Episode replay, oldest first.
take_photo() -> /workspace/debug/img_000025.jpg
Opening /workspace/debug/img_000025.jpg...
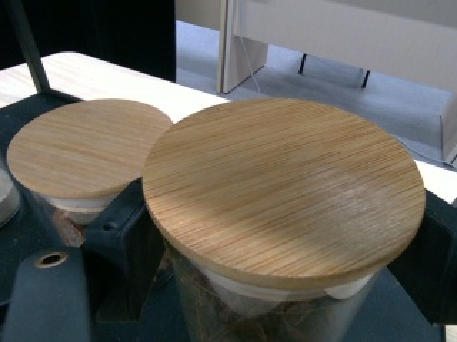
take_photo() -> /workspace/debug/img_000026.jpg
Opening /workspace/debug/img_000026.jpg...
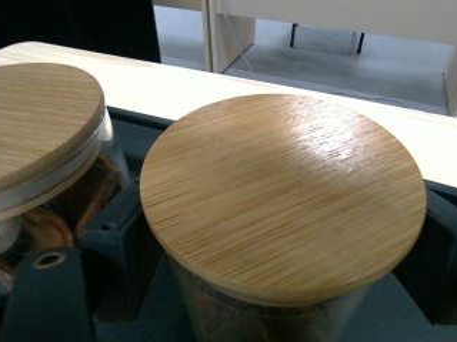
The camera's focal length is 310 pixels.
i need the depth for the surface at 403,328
Roughly 12.6 cm.
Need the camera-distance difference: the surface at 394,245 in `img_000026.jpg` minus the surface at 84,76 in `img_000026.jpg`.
Roughly -5.7 cm.
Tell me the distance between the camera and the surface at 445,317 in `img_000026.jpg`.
Roughly 6.6 cm.
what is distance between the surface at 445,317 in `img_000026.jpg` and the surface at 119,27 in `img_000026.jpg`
Roughly 140.9 cm.
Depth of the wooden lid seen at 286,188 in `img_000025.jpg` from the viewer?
Roughly 6.1 cm.
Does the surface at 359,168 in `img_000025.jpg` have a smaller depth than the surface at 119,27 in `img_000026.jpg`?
Yes.
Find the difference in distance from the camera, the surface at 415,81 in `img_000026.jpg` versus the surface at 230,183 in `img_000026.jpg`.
Roughly 158.4 cm.
